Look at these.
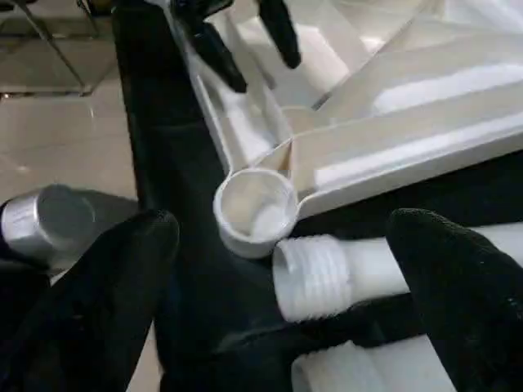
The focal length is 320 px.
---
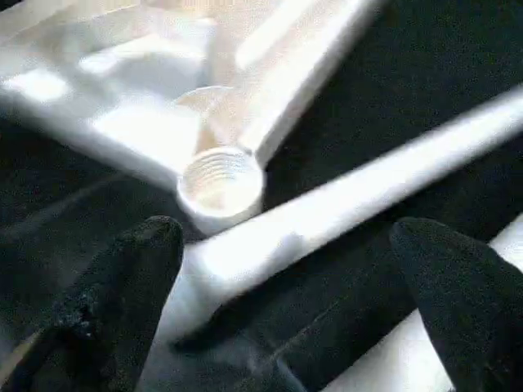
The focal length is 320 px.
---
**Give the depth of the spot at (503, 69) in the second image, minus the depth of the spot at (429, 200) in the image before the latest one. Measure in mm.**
52 mm

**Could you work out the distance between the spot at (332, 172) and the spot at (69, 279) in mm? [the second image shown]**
198 mm

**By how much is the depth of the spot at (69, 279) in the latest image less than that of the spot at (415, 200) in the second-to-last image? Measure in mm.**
63 mm

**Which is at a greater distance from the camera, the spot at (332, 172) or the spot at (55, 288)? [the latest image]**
the spot at (332, 172)

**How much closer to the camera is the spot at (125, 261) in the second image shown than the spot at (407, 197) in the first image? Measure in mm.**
199 mm

